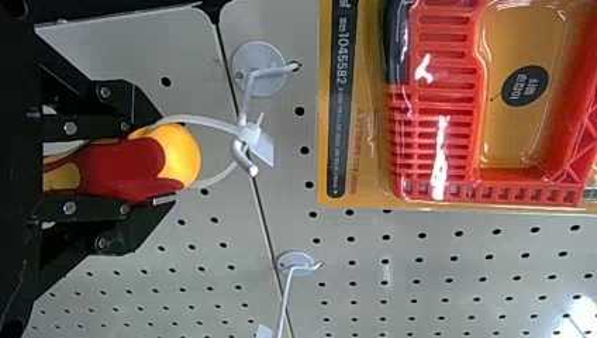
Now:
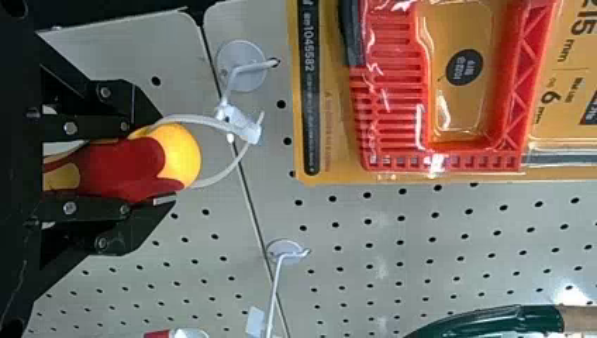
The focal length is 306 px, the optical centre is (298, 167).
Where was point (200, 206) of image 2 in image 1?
[209, 214]
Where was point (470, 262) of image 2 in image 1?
[493, 284]
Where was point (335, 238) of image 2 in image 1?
[350, 253]
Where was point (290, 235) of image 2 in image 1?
[302, 247]
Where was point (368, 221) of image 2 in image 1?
[386, 237]
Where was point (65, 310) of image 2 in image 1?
[69, 310]
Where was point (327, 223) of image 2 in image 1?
[342, 236]
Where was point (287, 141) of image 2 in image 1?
[305, 150]
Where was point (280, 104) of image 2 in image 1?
[299, 111]
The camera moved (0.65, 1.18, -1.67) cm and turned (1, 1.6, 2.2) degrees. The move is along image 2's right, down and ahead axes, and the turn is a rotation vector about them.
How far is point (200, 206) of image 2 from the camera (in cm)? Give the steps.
In image 1: (209, 214)
Lens distortion: small
With the camera's turn undone = (209, 214) rotated by (-1, -1.6, -2.2) degrees = (201, 223)
Disparity in y = 223 − 206 = 17 px
Pixels from centre = 223 − 167 = 56 px
Depth = (focal length × move down − pixels from centre × move ahead) / disparity = (306 × 1.18 − 56 × (-1.67)) / 17 = (361.08 − (-93.52)) / 17 = 454.6 / 17 = 26.7 cm
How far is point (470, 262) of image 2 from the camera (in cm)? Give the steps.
In image 1: (493, 284)
Lens distortion: small
With the camera's turn undone = (493, 284) rotated by (-1, -1.6, -2.2) degrees = (487, 281)
Disparity in y = 281 − 262 = 19 px
Pixels from centre = 281 − 167 = 114 px
Depth = (focal length × move down − pixels from centre × move ahead) / disparity = (306 × 1.18 − 114 × (-1.67)) / 19 = (361.08 − (-190.38)) / 19 = 551.46 / 19 = 29.0 cm
